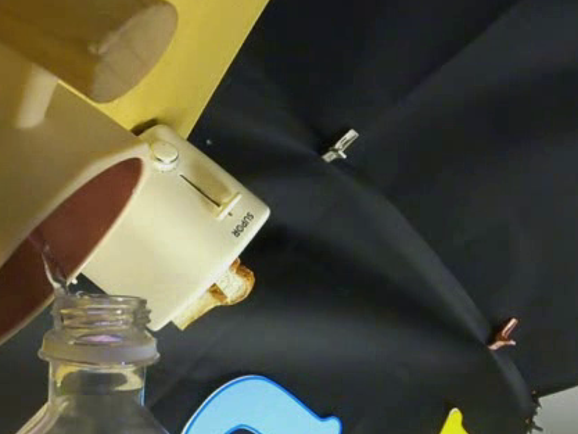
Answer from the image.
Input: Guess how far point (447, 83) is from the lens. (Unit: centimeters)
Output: about 96.9 centimeters
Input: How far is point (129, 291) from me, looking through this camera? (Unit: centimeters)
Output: about 47.3 centimeters
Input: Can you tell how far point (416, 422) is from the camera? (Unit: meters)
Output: about 0.958 meters
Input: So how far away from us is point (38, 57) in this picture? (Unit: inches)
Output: about 2.3 inches
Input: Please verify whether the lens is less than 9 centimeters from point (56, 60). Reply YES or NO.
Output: YES
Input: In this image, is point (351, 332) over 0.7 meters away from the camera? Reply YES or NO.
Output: YES
